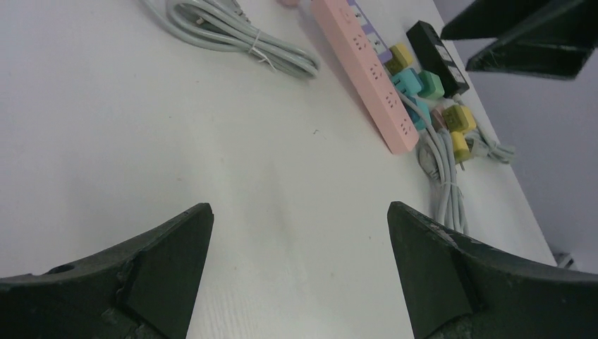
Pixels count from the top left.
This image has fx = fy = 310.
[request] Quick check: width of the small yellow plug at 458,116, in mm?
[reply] 43
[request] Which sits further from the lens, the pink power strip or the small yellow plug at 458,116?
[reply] small yellow plug
